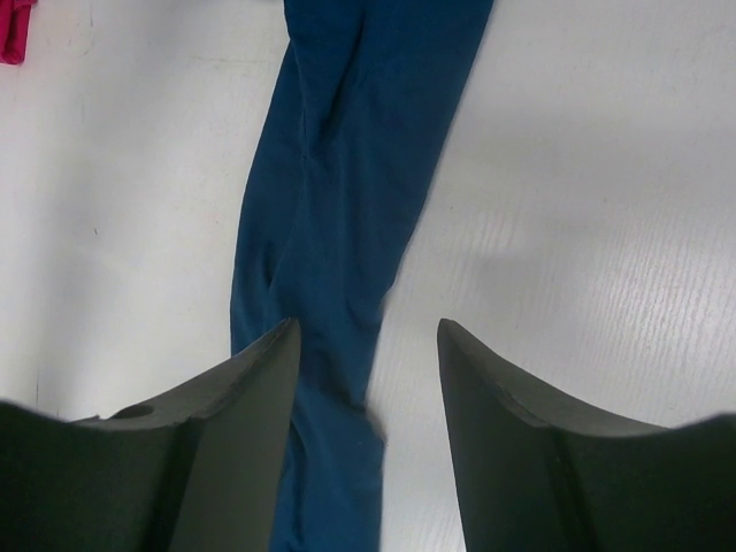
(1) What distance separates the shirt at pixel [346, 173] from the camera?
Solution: Approx. 312 mm
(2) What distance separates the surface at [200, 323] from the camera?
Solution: Approx. 407 mm
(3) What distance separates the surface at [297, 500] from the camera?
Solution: Approx. 357 mm
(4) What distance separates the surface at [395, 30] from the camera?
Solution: Approx. 289 mm
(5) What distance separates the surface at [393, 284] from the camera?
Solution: Approx. 323 mm
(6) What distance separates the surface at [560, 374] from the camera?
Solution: Approx. 282 mm
